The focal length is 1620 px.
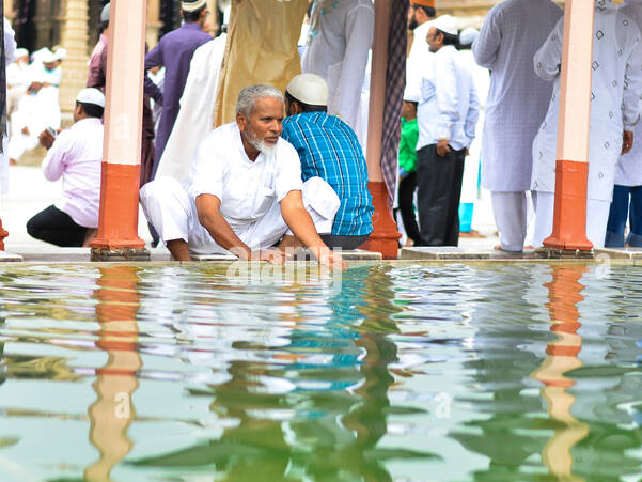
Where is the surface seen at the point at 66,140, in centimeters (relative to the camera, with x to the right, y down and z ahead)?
(-149, -59, 948)

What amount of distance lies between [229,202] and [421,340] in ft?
8.18

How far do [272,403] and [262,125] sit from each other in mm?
3544

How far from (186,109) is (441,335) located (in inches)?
172

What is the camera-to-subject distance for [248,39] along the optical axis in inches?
350

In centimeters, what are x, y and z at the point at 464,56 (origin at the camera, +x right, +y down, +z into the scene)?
(106, -137, 1211)

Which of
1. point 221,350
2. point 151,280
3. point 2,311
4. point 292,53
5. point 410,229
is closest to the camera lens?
point 221,350

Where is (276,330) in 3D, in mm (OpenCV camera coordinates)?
(-143, 285, 5139)

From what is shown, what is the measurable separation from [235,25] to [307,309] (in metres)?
3.37

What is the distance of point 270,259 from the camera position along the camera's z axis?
7653 mm

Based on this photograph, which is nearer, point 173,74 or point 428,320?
point 428,320

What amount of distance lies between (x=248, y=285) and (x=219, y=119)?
2.54 meters

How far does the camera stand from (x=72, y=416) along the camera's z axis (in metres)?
3.50

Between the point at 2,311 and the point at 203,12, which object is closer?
the point at 2,311

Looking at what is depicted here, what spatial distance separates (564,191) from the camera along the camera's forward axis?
9685 millimetres

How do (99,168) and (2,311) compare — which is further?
(99,168)

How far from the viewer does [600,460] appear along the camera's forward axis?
10.6ft

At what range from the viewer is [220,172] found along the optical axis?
7.30 m

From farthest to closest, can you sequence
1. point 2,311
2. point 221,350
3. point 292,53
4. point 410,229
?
point 410,229
point 292,53
point 2,311
point 221,350

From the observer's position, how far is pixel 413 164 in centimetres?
1210

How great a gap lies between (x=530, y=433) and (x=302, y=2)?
574 centimetres

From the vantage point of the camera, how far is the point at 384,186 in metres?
10.1

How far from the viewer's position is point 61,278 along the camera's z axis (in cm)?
712
